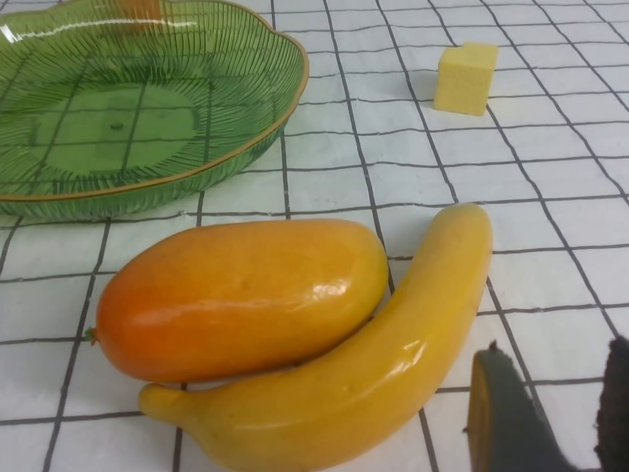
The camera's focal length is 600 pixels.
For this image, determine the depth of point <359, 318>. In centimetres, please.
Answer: roughly 24.1 centimetres
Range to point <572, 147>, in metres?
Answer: roughly 0.387 metres
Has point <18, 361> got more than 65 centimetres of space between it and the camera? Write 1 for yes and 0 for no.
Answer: 0
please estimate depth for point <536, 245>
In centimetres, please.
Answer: roughly 32.1 centimetres
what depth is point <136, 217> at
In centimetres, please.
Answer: roughly 34.2 centimetres
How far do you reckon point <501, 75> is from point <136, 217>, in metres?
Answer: roughly 0.289 metres
